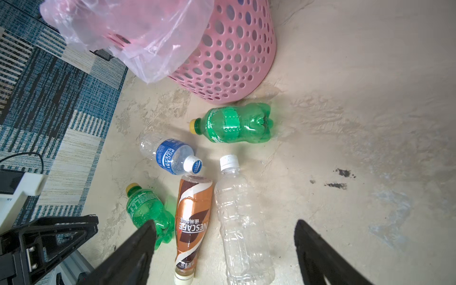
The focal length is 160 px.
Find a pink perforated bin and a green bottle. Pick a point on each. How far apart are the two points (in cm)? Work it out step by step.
Pink perforated bin: pixel (224, 70), depth ~ 24.2 cm
Green bottle: pixel (231, 124), depth ~ 25.3 cm
Difference across the image ~ 7.5 cm
Depth difference = 25.3 - 24.2 = 1.1 cm
Distance = sqrt(difference across the image**2 + depth difference**2) = sqrt(7.5**2 + 1.1**2) = 7.6 cm
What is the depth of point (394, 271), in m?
0.166
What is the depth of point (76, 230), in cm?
23.9
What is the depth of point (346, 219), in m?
0.196
